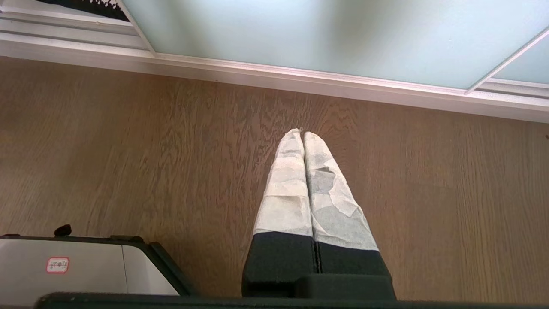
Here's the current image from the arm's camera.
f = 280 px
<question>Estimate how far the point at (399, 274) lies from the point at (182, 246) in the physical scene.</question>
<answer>54 cm</answer>
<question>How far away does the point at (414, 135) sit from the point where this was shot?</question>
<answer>76 cm</answer>
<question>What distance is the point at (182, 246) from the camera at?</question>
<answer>68 cm</answer>
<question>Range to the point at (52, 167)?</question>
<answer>73 cm</answer>
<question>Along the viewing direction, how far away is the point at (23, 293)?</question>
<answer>41 cm</answer>
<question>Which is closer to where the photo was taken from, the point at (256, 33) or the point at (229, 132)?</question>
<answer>The point at (256, 33)</answer>
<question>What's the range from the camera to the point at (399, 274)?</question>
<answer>67 cm</answer>
